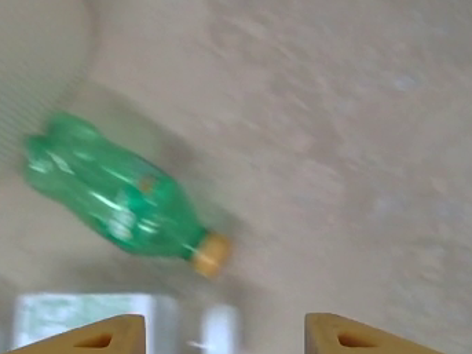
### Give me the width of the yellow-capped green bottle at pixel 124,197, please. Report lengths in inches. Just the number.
2.3

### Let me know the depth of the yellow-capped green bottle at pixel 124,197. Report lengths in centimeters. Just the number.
36.3

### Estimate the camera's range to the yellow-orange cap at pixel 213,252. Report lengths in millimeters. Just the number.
367

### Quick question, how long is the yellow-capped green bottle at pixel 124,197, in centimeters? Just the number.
16.2

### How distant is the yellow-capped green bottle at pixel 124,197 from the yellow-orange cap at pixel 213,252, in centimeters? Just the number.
7.1

